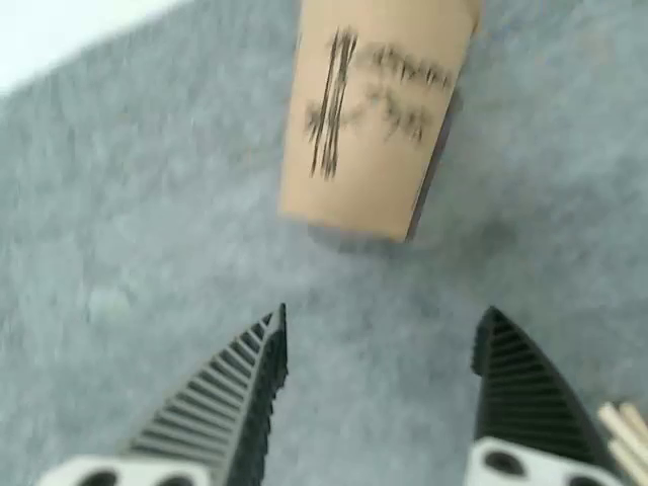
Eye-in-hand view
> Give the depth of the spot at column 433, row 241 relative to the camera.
Approximately 20.5 centimeters.
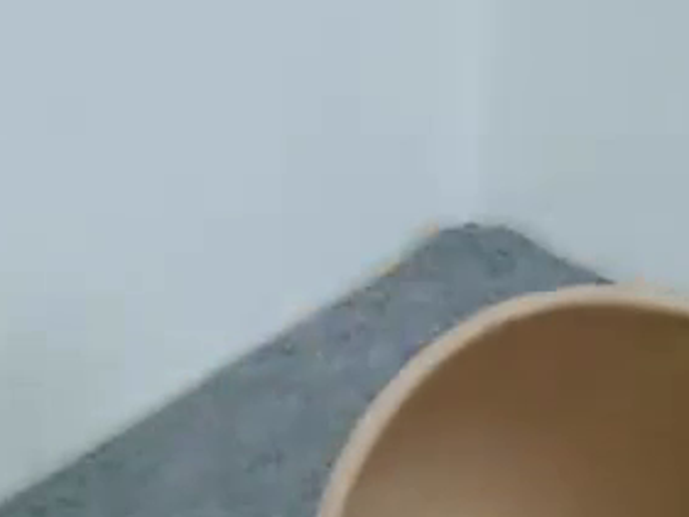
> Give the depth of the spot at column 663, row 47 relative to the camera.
Approximately 59.7 centimeters.
